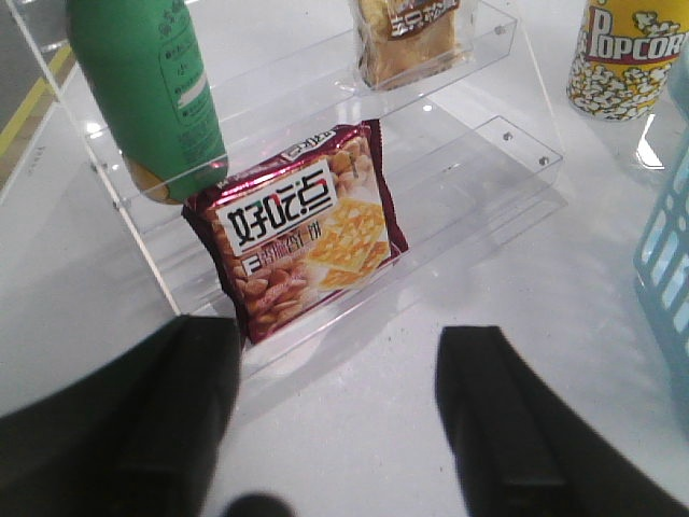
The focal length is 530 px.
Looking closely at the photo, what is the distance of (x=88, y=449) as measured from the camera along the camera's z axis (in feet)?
0.239

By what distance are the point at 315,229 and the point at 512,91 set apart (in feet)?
1.134

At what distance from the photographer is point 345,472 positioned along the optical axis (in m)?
0.339

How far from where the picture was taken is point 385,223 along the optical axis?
40.8cm

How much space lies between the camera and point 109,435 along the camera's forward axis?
78 millimetres

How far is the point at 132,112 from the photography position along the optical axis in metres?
0.299

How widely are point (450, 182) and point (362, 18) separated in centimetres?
18.4

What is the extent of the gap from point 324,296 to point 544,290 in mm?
174

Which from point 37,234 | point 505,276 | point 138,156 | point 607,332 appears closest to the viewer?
point 138,156

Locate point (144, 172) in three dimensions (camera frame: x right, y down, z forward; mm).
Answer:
(-126, -39, 334)

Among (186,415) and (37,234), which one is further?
(37,234)

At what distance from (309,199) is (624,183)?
0.315 m

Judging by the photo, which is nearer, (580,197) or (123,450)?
(123,450)

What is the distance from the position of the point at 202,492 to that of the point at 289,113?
52.3 centimetres

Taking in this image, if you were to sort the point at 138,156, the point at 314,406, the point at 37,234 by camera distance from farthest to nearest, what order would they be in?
the point at 37,234, the point at 314,406, the point at 138,156

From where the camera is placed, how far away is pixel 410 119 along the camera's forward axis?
0.568 meters

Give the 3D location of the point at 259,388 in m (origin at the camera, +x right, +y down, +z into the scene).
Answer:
(-0.061, 0.109, 0.377)

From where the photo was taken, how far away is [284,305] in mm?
377

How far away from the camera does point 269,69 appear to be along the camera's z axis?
0.637 meters

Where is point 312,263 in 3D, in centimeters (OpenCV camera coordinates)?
(-2.3, 2.0, 37.3)

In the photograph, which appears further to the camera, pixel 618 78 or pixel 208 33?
pixel 208 33

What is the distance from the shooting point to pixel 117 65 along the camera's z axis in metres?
0.276

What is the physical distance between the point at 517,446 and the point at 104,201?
50.1 centimetres
